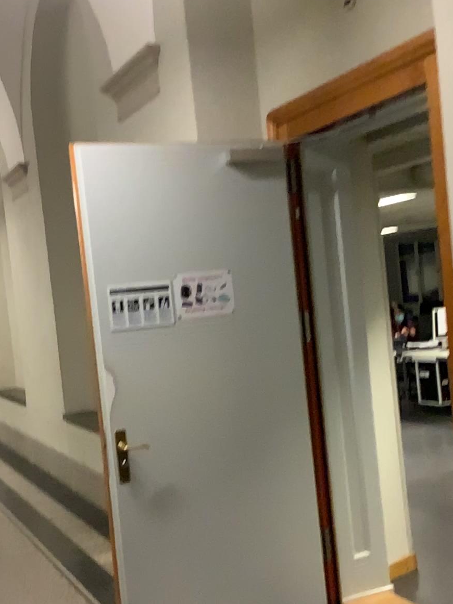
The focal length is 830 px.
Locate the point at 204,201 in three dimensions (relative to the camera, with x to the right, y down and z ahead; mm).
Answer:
(-101, -465, 3852)

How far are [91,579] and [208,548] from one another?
117cm

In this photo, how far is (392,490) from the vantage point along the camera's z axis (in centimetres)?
434

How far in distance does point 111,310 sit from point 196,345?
45 cm

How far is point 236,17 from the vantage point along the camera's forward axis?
14.5 ft

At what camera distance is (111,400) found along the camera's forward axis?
364 cm

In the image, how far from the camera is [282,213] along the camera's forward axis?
404 cm

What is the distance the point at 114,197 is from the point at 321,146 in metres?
1.16

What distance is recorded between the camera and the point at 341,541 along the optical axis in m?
4.16

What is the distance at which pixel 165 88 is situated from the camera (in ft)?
14.4

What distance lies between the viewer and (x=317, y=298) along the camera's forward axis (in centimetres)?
408

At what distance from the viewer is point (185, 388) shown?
3801 mm

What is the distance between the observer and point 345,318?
4192 millimetres

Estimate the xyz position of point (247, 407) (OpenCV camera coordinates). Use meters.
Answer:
(0.10, 0.50, 3.91)

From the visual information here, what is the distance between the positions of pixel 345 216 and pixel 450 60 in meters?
1.86

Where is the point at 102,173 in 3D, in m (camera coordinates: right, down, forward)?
(-0.54, -0.56, 3.65)
